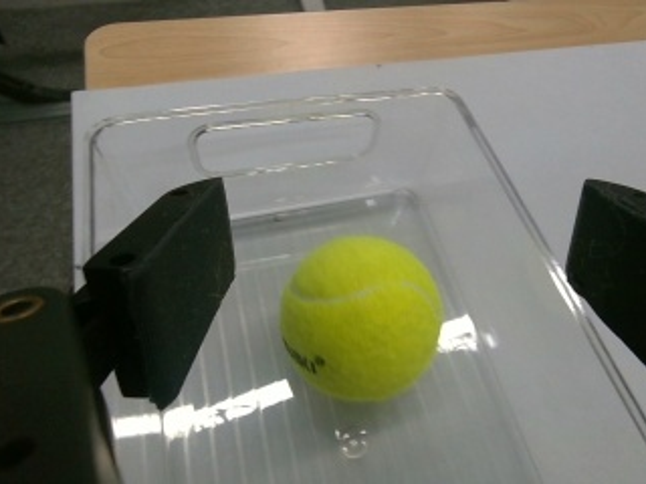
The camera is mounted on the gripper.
### Grasp planning: width of the tennis ball located at (364,315)?
A) 9 centimetres B) 15 centimetres C) 4 centimetres D) 6 centimetres
D

